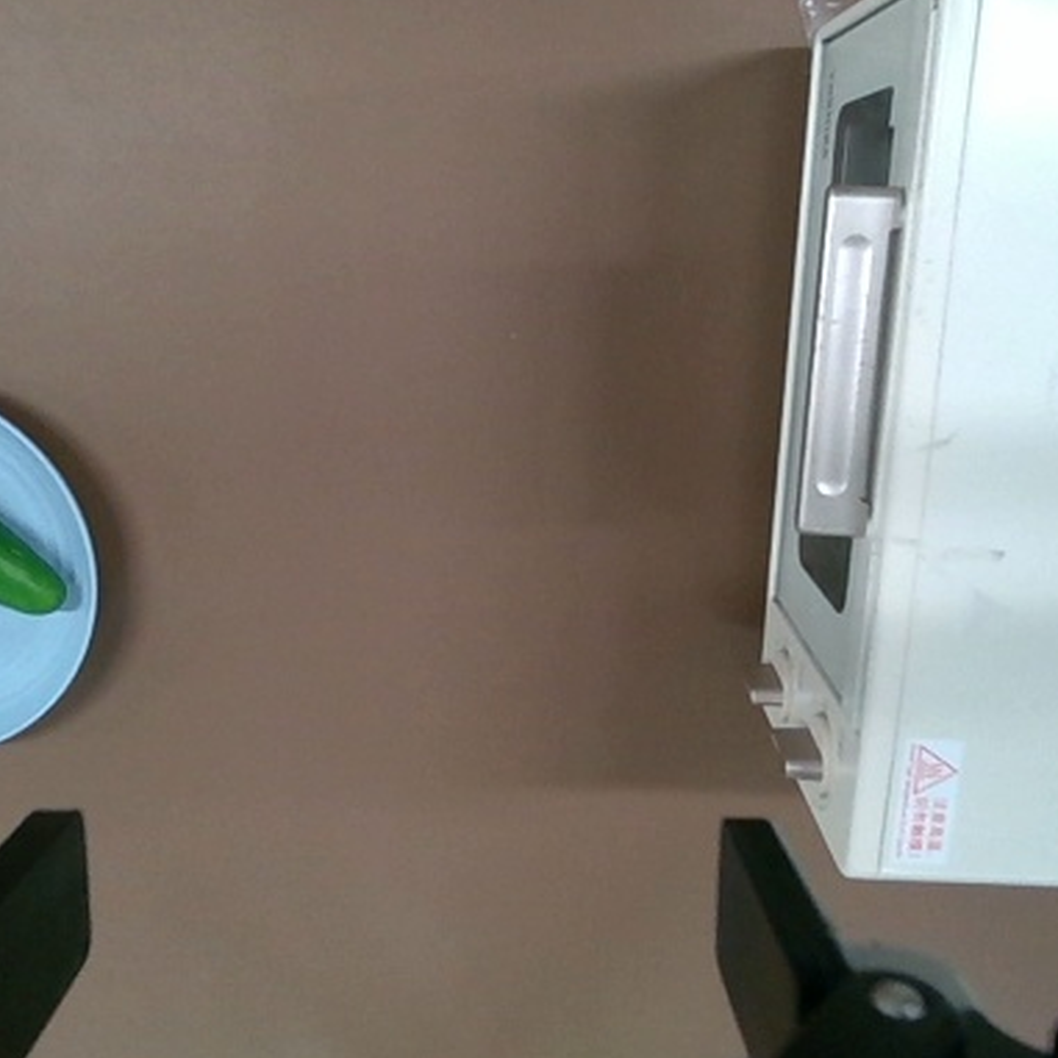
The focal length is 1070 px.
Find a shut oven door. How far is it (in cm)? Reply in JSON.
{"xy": [845, 404], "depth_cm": 40.7}
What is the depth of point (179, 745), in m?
0.649
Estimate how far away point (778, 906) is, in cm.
11.2
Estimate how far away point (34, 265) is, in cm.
58.7
